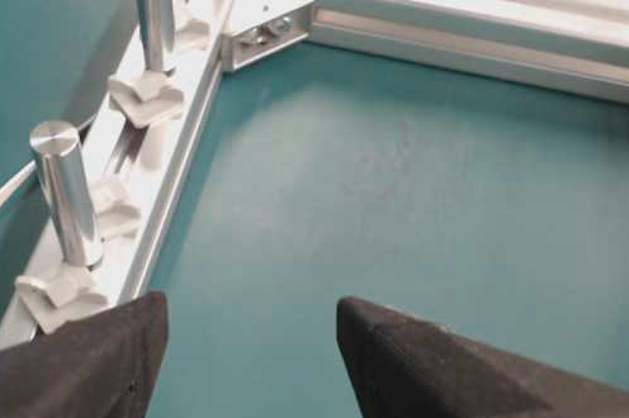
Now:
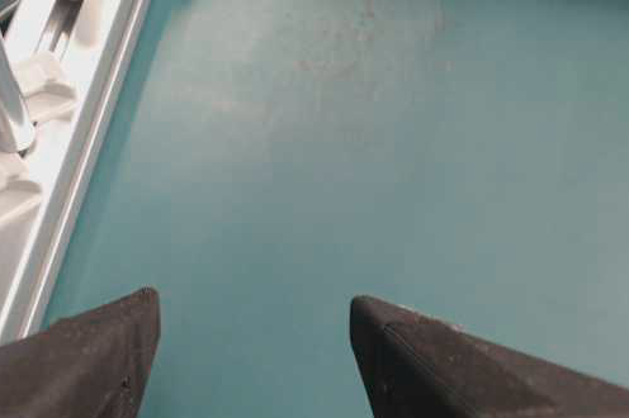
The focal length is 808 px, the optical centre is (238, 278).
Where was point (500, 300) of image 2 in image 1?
hidden
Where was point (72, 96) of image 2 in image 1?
[137, 216]
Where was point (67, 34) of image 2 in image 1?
[132, 159]
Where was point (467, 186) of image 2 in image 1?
[500, 306]
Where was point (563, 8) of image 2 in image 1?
[587, 141]
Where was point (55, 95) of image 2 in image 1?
[122, 215]
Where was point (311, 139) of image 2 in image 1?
[352, 258]
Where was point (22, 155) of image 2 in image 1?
[90, 269]
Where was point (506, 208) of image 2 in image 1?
[538, 327]
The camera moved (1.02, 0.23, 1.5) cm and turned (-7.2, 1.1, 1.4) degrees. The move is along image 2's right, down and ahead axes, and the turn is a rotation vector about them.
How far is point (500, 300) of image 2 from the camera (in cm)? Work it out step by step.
Same point in image 1: hidden, so can't triangulate
Depth by eye ≈ 23.9 cm
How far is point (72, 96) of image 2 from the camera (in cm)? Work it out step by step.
Same point in image 1: (137, 216)
Lens distortion: small
Without the rotation = (137, 216) rotated by (7.2, -1.1, -1.4) degrees = (116, 115)
Shift in x = 116 − 72 = 44 px
Pixels from centre = 116 − 238 = -122 px
Depth = (focal length × move right − pixels from centre × move ahead) ÷ shift = (808 × 1.02 − (-122) × 1.5) ÷ 44 = (824.16 − (-183)) ÷ 44 = 1007.16 ÷ 44 = 22.9 cm
